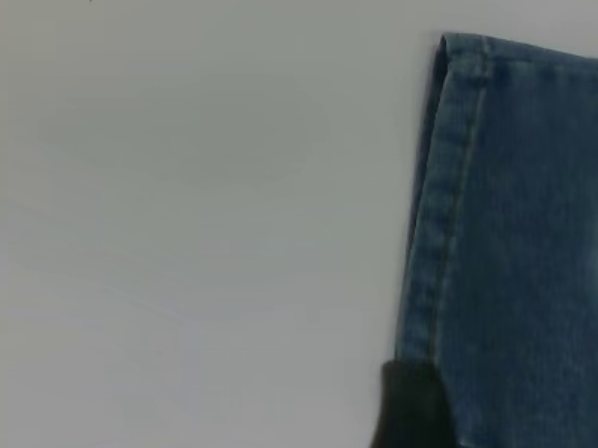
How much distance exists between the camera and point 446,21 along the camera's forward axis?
456 millimetres

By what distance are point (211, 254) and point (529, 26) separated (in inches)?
8.03

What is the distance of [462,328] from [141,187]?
14.9 cm

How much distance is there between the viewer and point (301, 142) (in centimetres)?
41.6

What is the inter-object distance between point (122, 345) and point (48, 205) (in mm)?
68

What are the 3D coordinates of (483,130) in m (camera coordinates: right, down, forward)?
(0.085, -0.043, 0.424)

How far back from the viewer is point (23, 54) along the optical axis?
1.350 feet

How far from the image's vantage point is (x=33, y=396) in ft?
1.164

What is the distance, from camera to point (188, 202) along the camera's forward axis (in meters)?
0.397

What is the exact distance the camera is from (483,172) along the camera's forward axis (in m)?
0.417

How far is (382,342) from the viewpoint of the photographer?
386 mm

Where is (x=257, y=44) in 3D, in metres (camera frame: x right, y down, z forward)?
(-0.020, -0.085, 0.436)

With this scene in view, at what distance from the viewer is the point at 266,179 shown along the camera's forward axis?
407 millimetres

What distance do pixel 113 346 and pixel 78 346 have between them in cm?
1.3

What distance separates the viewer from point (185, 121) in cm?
41.2

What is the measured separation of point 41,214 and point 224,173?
79 mm

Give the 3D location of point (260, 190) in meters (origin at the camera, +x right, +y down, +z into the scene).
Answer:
(-0.017, -0.015, 0.404)

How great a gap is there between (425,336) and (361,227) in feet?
0.182
